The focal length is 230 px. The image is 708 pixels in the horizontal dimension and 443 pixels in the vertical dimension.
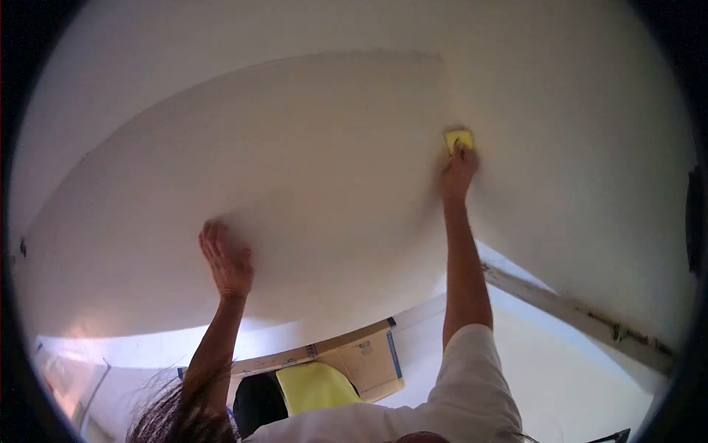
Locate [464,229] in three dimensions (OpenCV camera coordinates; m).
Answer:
(0.206, 0.011, 0.401)

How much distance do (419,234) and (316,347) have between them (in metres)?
0.369

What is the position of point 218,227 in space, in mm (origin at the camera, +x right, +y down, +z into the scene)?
(-236, 6, 335)

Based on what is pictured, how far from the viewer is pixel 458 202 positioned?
16.67 inches

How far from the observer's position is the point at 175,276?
0.519 metres

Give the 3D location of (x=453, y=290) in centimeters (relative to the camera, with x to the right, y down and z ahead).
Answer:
(16.7, 11.7, 35.9)

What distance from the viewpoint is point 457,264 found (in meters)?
0.378

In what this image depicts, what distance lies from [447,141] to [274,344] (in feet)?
1.976

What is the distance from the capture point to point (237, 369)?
1.399 ft

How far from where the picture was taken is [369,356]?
0.612 metres

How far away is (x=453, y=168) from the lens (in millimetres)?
440

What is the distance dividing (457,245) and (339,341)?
354 mm

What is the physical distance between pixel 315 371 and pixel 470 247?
46.9 centimetres

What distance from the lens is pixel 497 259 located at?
461 mm

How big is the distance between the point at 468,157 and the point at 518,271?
0.279 metres

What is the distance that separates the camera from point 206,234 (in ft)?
1.094

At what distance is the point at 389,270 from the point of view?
50.9cm
